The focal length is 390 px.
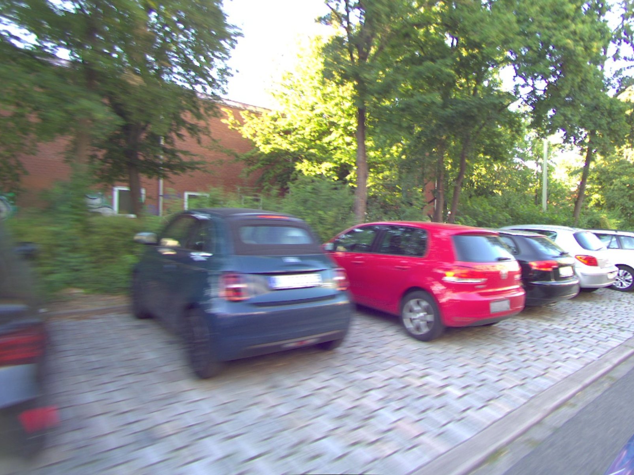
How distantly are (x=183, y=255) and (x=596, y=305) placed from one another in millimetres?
7744

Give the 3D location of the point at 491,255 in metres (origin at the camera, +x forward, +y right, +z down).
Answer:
(4.86, 2.21, 0.22)

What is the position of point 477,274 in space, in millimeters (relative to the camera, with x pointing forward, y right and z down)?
(4729, 1964, 441)

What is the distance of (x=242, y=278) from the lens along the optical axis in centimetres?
350

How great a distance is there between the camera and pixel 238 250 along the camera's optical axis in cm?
367

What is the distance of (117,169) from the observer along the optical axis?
14255 millimetres

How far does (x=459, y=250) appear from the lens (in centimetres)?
479

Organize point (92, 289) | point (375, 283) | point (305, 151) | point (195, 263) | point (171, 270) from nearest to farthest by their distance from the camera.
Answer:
1. point (195, 263)
2. point (171, 270)
3. point (375, 283)
4. point (92, 289)
5. point (305, 151)

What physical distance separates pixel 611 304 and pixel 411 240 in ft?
17.6

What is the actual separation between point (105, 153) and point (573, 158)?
69669mm

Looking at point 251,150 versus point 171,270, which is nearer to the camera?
point 171,270

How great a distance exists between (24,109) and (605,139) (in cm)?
1383

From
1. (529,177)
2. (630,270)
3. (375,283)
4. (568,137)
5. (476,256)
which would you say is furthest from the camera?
(529,177)

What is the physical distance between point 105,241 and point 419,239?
17.2ft

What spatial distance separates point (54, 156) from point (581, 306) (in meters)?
22.5

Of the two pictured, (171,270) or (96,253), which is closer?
(171,270)

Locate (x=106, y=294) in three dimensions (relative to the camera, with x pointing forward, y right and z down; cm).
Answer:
(623, -323, 85)

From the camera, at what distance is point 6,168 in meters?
15.3

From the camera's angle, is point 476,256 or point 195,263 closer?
point 195,263

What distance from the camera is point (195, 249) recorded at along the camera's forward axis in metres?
4.07

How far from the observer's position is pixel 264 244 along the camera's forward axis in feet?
12.6

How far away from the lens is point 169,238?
5.02 meters

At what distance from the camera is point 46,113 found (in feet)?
20.3
